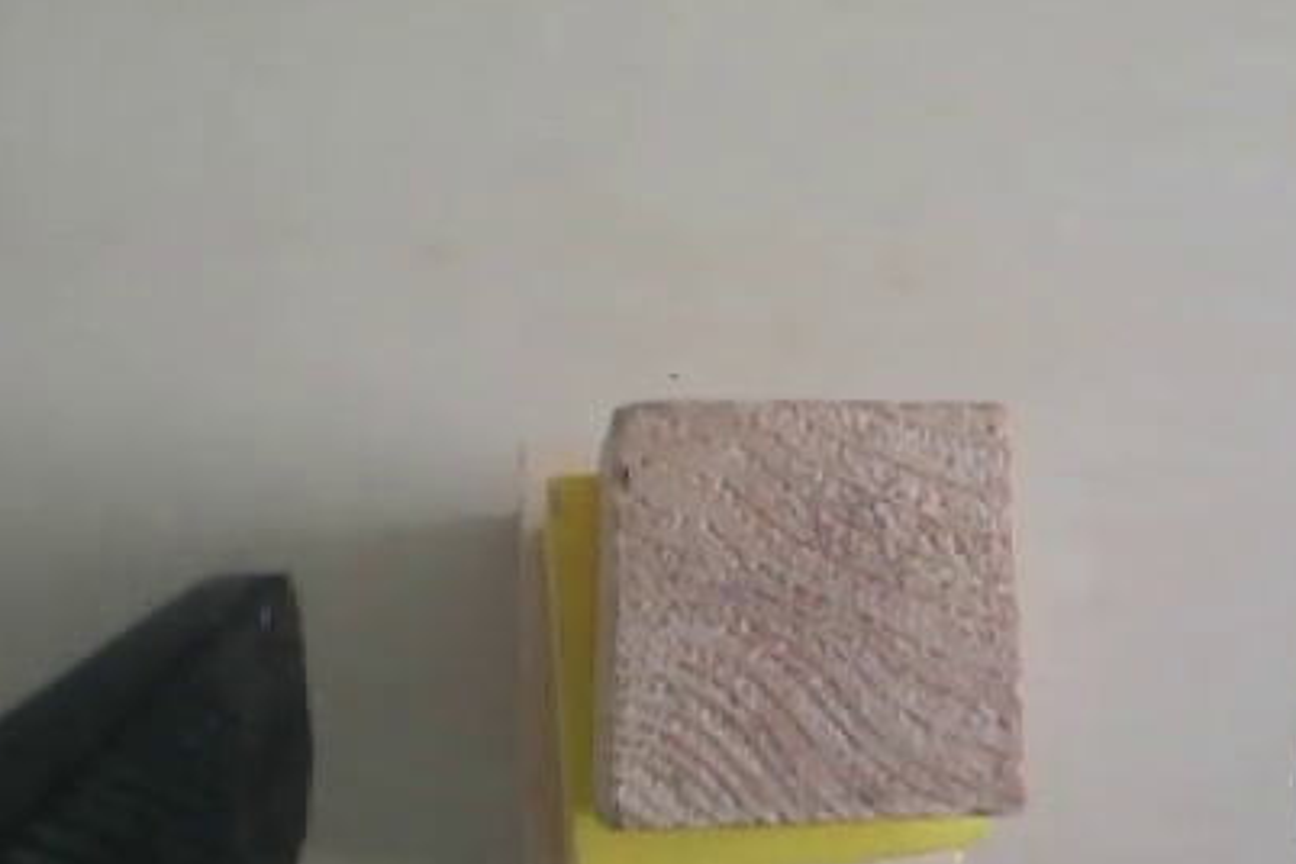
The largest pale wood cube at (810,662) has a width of 2.0 inches.
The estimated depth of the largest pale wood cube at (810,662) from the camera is 7.3 inches.
